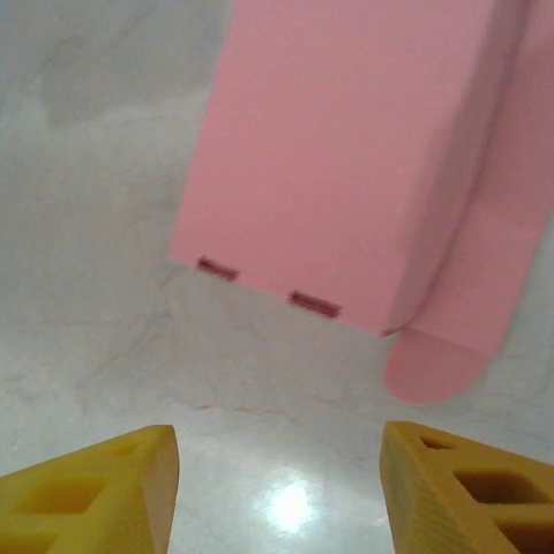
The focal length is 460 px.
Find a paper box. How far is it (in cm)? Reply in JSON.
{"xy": [345, 150], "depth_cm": 16.7}
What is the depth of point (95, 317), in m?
0.277
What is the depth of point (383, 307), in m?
0.162
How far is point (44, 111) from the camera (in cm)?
29.3
